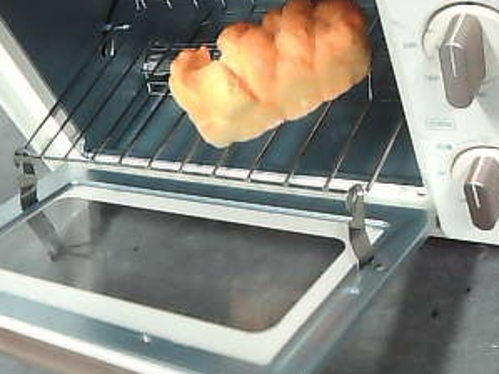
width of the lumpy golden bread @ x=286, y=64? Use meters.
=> approximately 0.052 meters
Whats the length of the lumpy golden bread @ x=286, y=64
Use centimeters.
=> approximately 10.3 centimeters
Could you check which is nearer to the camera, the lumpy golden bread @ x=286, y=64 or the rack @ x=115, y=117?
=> the lumpy golden bread
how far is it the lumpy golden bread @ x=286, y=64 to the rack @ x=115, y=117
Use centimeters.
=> approximately 21.4 centimeters
